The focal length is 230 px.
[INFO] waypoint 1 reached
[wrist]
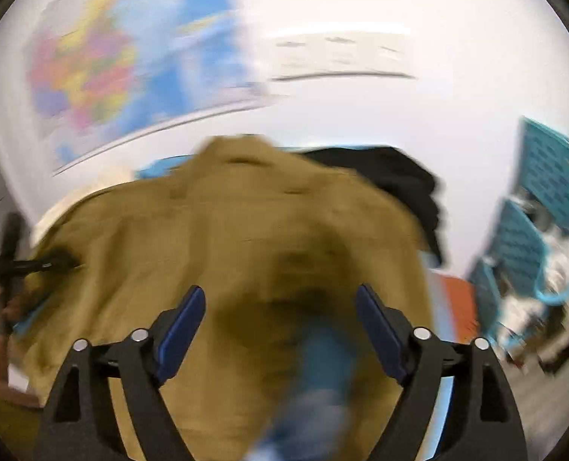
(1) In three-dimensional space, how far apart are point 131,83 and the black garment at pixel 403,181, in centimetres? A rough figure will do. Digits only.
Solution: 57
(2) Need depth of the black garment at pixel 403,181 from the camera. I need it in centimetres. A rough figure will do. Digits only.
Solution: 30
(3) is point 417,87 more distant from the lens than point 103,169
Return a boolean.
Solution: false
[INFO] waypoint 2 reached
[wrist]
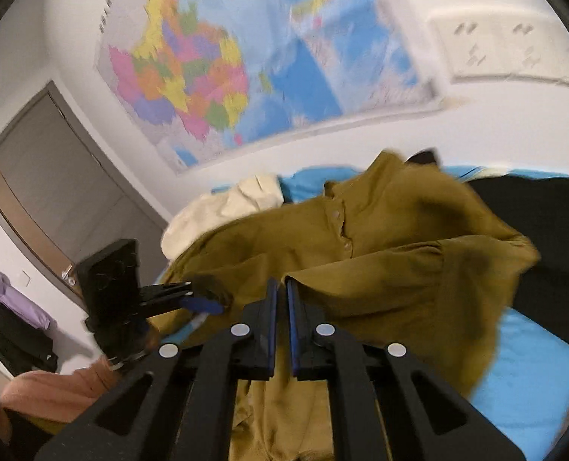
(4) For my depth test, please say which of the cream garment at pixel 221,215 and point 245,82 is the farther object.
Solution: cream garment at pixel 221,215
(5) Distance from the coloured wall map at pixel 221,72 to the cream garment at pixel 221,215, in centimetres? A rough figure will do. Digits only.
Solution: 33
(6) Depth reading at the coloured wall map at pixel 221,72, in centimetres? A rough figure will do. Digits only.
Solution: 35
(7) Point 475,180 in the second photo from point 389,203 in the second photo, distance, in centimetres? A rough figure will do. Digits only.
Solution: 16
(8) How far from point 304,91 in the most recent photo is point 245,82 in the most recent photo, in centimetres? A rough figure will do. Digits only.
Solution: 12
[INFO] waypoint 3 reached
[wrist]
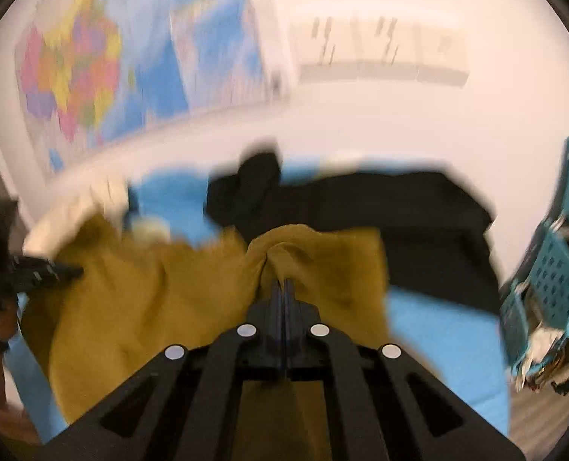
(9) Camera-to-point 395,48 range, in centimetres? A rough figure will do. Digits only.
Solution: 20
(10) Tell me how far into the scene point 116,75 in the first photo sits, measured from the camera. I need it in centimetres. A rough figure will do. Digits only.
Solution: 33
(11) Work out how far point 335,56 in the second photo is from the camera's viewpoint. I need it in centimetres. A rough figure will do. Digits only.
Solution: 25
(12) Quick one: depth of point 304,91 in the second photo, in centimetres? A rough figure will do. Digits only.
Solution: 32
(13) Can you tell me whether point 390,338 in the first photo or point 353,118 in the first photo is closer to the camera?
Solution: point 390,338 in the first photo
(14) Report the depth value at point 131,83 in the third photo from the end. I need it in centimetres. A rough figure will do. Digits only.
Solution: 35
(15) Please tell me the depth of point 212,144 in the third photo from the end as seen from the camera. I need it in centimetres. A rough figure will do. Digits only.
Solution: 37
